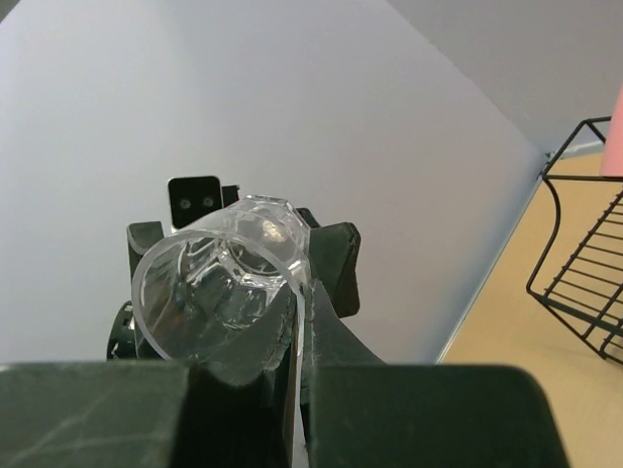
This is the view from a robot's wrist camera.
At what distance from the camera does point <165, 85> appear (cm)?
about 65.9 cm
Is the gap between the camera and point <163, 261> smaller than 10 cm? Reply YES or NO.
NO
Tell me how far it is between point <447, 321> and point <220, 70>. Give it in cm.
about 65.7 cm
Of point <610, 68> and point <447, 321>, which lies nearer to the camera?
point <610, 68>
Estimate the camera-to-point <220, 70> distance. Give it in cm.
about 68.3 cm
